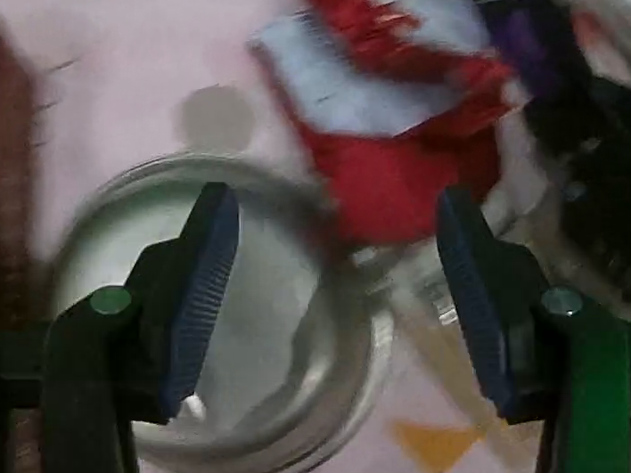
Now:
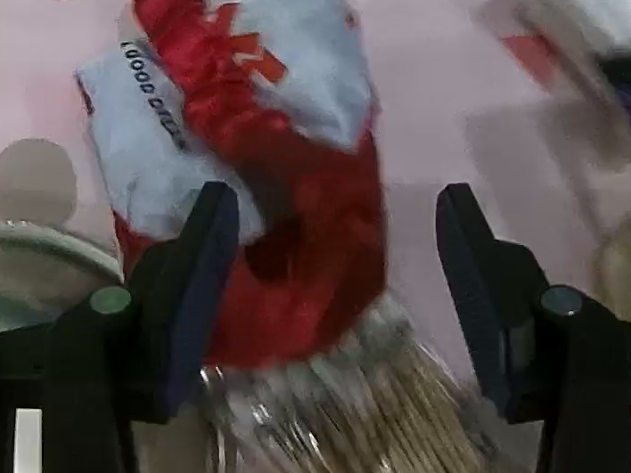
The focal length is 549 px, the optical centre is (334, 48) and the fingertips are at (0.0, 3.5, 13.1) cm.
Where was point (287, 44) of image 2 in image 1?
[421, 8]
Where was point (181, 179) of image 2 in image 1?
[359, 95]
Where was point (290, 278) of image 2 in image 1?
[438, 179]
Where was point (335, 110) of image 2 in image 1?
[464, 49]
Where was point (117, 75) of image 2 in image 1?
[292, 34]
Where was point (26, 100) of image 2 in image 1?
[205, 58]
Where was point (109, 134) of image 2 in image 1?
[293, 73]
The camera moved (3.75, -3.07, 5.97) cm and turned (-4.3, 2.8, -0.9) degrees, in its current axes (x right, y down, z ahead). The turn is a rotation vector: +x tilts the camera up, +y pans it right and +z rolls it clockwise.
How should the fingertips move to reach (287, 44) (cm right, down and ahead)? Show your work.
In image 1: (421, 8)
Lens distortion: small
Without the rotation = (421, 8) rotated by (4.3, -2.8, 0.9) degrees = (395, -32)
Parallax in x = 395 - 287 = 108 px
Pixels from centre = 395 - 334 = 61 px
Depth = (focal length * move right - pixels from centre * move ahead) / parallax = (549 * 3.75 - 61 * 5.97) / 108 = (2058.75 - 364.17) / 108 = 1694.58 / 108 = 15.7 cm
Right of the camera = (x - centre x) * depth / focal length = (287 - 334) * 15.7 / 549 = -1.3 cm
Down from the camera = (y - centre y) * depth / focal length = (44 - 48) * 15.7 / 549 = -0.1 cm
From the fingertips = (right, down, depth) - fingertips = (-1.3, -0.1, 15.7) - (0.0, 3.5, 13.1) = (-1.3, -3.6, 2.6) cm
Between the fingers? no
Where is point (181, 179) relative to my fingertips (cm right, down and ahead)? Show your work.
In image 1: (359, 95)
Lens distortion: small
Without the rotation = (359, 95) rotated by (4.3, -2.8, 0.9) degrees = (332, 54)
Parallax in x = 332 - 181 = 151 px
Pixels from centre = 332 - 334 = -2 px
Depth = (focal length * move right - pixels from centre * move ahead) / parallax = (549 * 3.75 - (-2) * 5.97) / 151 = (2058.75 - (-11.94)) / 151 = 2070.69 / 151 = 13.7 cm
Right of the camera ~ -4.0 cm
Down from the camera ~ 3.4 cm
From the fingertips = (right, down, depth) - fingertips = (-4.0, 3.4, 13.7) - (0.0, 3.5, 13.1) = (-4.0, -0.1, 0.6) cm
Between the fingers? maybe
